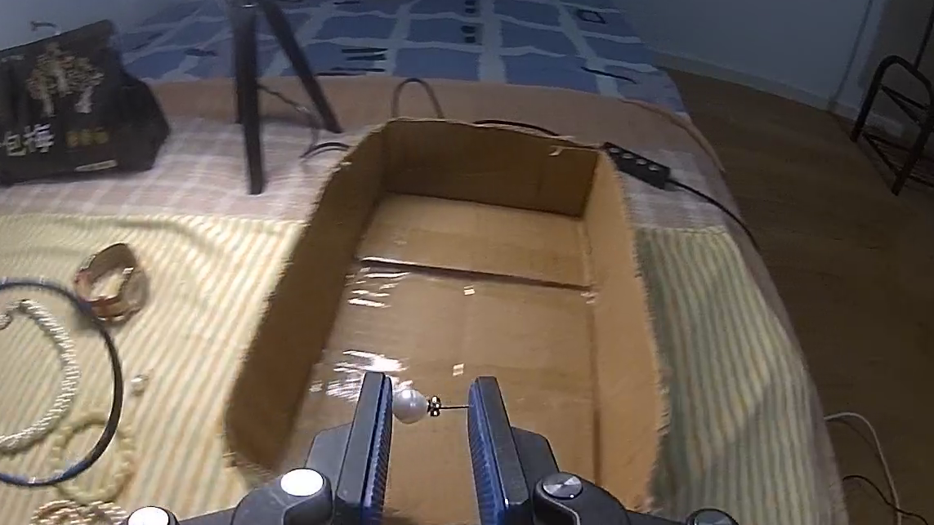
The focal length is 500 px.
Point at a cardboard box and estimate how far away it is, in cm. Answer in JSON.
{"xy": [452, 254], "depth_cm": 33.3}
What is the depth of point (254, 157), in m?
0.403
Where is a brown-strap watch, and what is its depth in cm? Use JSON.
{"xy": [116, 306], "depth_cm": 29.0}
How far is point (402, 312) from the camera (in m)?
0.300
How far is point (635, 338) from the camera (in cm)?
23.1
